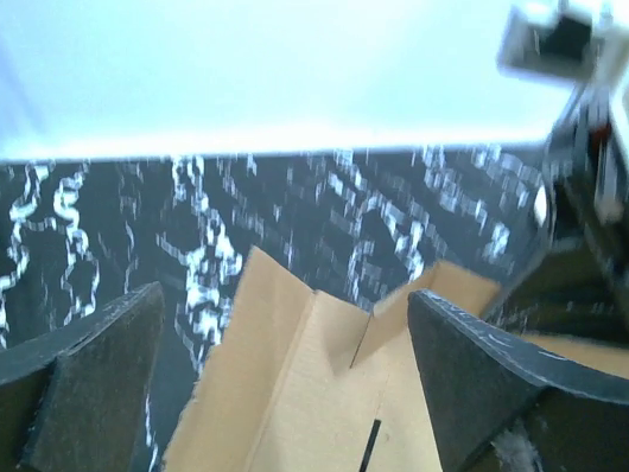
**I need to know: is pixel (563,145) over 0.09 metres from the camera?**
yes

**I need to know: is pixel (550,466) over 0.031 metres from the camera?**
yes

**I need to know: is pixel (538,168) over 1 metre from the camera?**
no

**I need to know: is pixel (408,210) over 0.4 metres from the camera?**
yes

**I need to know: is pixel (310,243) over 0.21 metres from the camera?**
yes

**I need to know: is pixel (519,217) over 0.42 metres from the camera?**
yes

